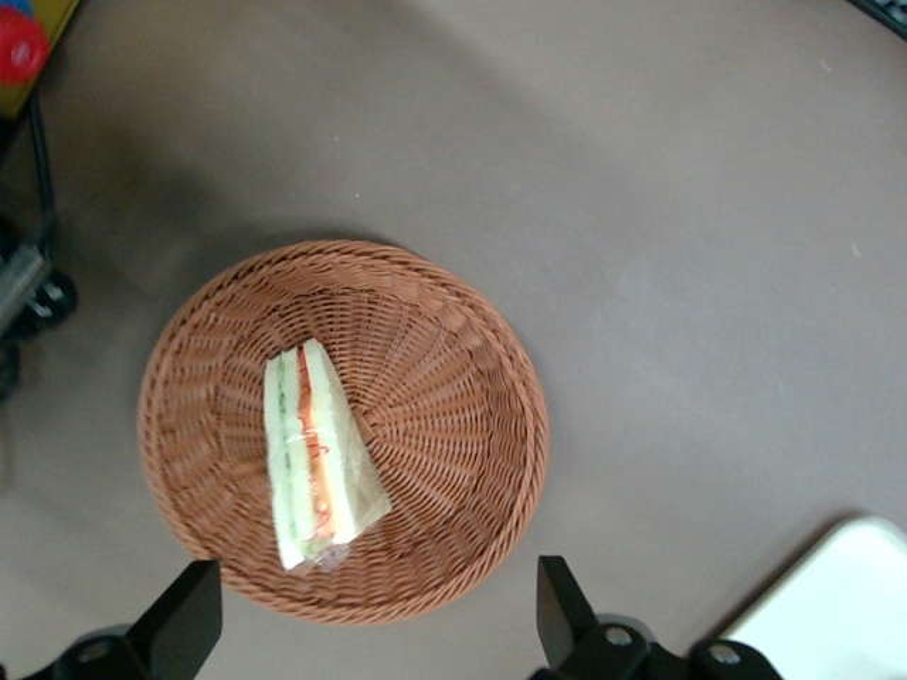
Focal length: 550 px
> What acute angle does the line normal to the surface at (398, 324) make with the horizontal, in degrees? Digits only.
83
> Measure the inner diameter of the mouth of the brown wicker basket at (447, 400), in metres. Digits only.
0.27
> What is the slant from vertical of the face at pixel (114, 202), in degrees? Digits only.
90
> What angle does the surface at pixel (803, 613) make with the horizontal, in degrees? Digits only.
1
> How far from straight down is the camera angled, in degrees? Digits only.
11
